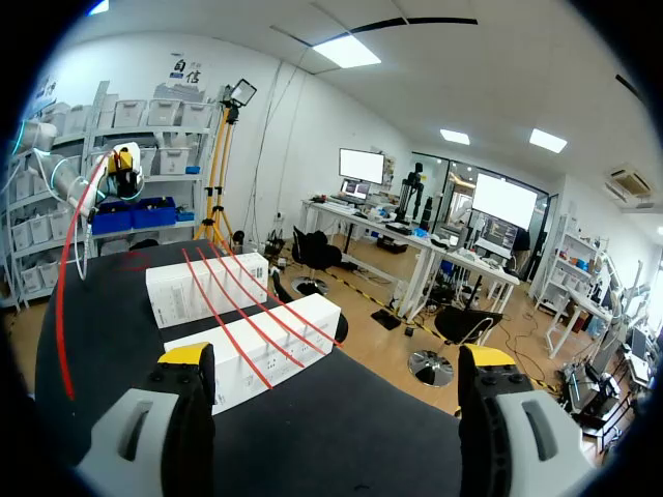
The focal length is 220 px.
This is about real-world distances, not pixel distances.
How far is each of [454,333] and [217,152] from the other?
222.0 centimetres

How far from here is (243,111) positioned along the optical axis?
1.987m

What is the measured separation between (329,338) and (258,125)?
2.712m

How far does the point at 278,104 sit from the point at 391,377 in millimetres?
3142

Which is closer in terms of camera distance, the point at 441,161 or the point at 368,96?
the point at 368,96

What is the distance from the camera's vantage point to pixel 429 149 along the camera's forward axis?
4.934 meters

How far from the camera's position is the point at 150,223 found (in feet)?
4.278

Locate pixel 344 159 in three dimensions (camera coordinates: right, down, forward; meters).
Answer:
(0.090, -1.148, 2.508)

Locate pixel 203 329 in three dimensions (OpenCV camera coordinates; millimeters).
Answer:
(-273, 156, 366)

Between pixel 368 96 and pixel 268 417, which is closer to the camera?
pixel 268 417

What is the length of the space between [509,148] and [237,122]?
14.694 feet

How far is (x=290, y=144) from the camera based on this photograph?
2708 millimetres

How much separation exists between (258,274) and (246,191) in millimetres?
2376

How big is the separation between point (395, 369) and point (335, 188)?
3.127 meters

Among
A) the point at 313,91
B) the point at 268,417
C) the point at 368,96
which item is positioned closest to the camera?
the point at 268,417

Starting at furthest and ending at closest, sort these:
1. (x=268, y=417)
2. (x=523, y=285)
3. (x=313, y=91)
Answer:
(x=523, y=285), (x=313, y=91), (x=268, y=417)

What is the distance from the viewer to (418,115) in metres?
3.229

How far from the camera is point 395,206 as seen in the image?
4750mm

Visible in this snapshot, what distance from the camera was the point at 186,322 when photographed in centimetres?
36.4

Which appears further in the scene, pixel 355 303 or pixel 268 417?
pixel 355 303

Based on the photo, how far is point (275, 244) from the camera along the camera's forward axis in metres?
2.849

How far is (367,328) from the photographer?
5.608 ft

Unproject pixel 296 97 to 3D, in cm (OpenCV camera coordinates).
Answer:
(-55.5, -214.3, 241.2)
